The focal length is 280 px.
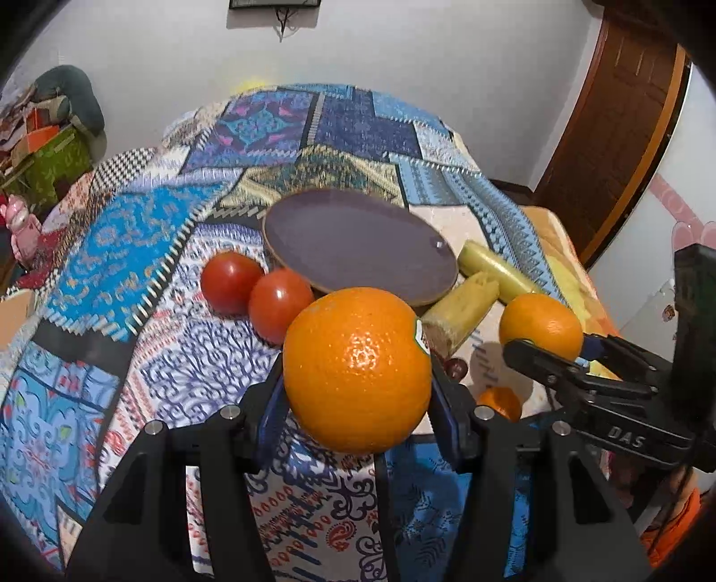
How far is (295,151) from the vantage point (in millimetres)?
393

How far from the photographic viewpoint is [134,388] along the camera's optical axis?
0.12 meters

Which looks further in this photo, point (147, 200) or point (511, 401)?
point (147, 200)

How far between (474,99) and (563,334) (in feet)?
5.71

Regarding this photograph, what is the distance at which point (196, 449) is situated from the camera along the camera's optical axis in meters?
0.06

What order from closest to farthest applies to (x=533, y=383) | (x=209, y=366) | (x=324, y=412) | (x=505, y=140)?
(x=324, y=412)
(x=209, y=366)
(x=533, y=383)
(x=505, y=140)

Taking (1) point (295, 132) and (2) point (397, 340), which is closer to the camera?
(2) point (397, 340)

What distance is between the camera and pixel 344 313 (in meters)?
0.09

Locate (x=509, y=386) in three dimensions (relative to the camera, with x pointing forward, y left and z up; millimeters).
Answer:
(193, -125, -80)

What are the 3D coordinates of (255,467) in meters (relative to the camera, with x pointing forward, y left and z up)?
(0.061, 0.029, -0.050)

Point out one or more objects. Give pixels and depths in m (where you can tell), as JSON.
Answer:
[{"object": "wooden door", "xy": [604, 134]}, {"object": "purple plate", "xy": [358, 244], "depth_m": 0.272}]

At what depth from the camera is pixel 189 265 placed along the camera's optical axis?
0.21m

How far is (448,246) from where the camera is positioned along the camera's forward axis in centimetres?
29.5

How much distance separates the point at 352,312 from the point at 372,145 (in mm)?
439

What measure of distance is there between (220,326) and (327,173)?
0.863 ft

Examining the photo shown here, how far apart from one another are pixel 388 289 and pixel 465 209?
21.6 centimetres

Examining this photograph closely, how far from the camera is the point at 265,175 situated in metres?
0.34

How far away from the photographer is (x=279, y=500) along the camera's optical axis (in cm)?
10.0
